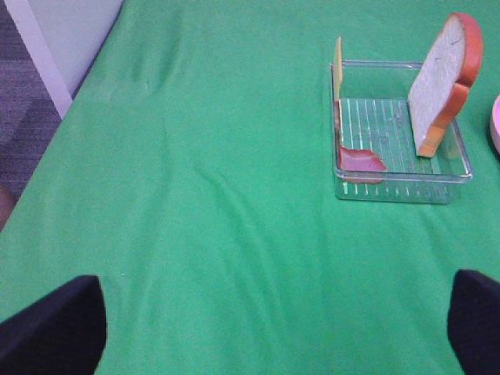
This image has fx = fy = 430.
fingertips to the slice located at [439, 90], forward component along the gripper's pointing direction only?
I'd say 0.363 metres.
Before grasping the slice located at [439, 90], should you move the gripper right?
yes
